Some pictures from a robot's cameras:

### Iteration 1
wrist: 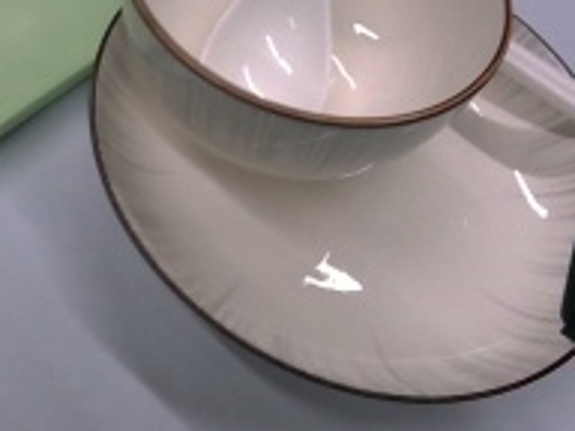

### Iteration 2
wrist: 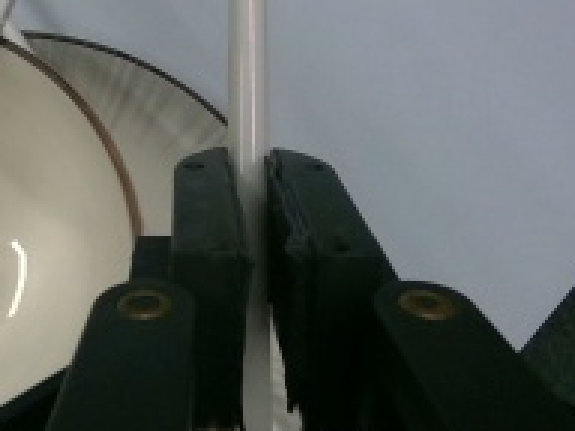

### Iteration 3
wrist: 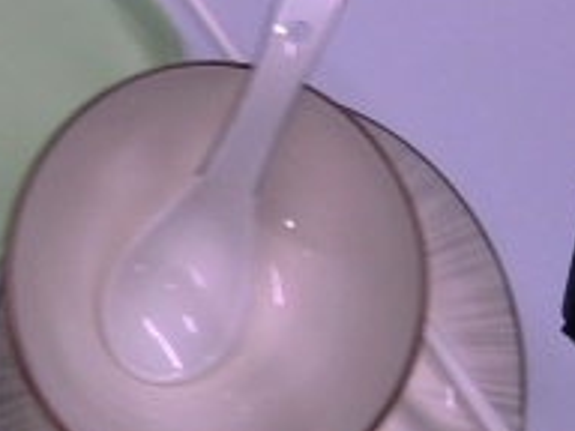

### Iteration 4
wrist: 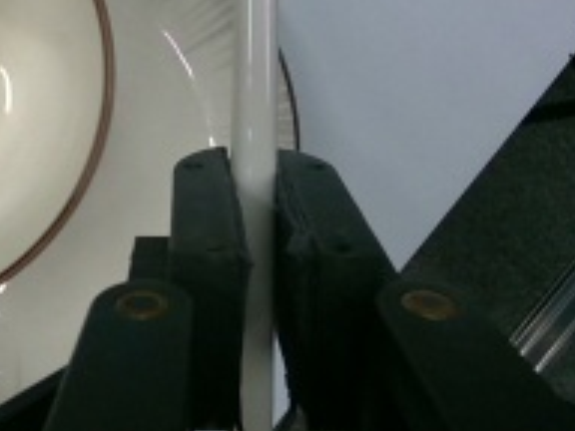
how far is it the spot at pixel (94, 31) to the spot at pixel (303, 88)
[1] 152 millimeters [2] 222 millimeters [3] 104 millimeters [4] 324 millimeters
[3] 104 millimeters
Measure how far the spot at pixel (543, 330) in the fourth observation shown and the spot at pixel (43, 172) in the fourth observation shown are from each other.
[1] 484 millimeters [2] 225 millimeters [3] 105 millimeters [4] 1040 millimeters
[4] 1040 millimeters
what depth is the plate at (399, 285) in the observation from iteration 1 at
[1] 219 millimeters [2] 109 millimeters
[1] 219 millimeters
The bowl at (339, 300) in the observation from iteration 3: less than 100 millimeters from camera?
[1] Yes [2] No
[2] No
